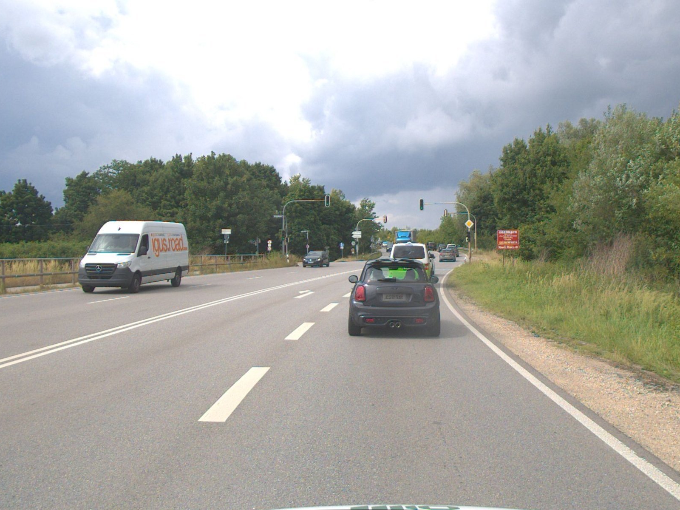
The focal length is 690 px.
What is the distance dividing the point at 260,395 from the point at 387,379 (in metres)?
1.74

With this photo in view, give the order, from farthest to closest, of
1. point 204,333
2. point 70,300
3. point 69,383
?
point 70,300 → point 204,333 → point 69,383

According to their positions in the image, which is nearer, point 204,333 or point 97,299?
point 204,333

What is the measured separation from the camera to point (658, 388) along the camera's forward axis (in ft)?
27.6

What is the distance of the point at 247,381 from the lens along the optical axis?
8.37 metres

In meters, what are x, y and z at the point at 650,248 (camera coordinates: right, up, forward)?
(10.22, 0.20, 22.22)

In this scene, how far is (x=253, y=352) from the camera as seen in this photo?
1075cm

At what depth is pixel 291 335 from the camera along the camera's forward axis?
12.8 m

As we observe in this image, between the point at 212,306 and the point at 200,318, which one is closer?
the point at 200,318

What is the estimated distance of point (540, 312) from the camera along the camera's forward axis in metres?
17.1

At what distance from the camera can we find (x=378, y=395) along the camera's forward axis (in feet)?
24.6

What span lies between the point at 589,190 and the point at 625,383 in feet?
72.2

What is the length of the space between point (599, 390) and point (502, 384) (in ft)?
3.82

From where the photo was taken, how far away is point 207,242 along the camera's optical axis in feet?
207

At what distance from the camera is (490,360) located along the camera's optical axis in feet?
32.4

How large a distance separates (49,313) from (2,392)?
407 inches

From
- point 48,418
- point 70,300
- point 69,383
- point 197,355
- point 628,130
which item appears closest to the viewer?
point 48,418

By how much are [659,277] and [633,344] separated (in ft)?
31.5

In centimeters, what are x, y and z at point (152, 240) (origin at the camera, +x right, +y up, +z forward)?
(-730, 52, 2706)

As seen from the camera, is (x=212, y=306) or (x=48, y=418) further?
(x=212, y=306)

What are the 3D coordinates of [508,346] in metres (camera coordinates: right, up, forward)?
(2.91, -1.50, 11.72)

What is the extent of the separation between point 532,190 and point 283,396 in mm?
49750

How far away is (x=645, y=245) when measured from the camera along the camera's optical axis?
2238cm
